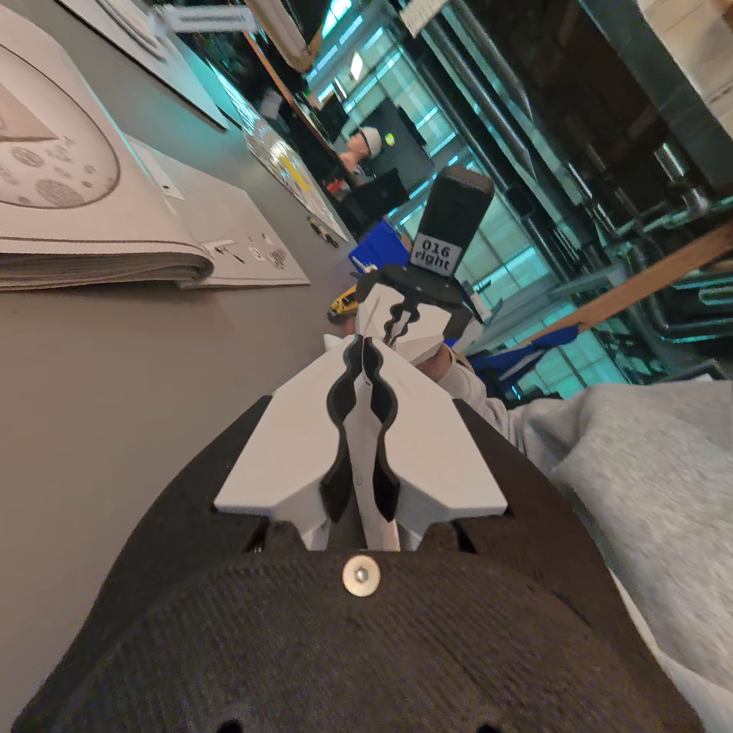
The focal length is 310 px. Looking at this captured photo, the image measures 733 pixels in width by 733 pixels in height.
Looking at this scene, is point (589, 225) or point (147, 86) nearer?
point (147, 86)

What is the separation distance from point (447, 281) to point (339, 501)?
0.796 ft

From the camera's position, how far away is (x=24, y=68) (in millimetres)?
133

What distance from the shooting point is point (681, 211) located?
2.468 meters

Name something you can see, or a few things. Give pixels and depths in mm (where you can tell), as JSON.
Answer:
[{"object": "light grey sleeve", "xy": [476, 393], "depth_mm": 352}, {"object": "white paper bag", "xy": [367, 468]}]

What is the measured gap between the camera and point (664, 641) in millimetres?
165

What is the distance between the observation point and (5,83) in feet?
0.409

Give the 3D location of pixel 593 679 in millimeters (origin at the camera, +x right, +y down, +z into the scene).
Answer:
(30, 41, 40)

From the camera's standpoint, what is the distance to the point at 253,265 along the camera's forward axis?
0.881ft

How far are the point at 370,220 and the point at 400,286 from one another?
9.141 ft

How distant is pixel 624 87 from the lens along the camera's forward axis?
2919 mm

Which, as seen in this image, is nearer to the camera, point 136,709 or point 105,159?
point 136,709

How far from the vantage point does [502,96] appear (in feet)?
14.172

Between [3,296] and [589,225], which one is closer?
[3,296]

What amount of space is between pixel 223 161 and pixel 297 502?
0.416 meters

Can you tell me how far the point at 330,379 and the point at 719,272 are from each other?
3.461 m

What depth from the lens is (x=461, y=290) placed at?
1.629 m

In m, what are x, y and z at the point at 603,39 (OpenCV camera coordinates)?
(2.179, -3.004, 2.829)
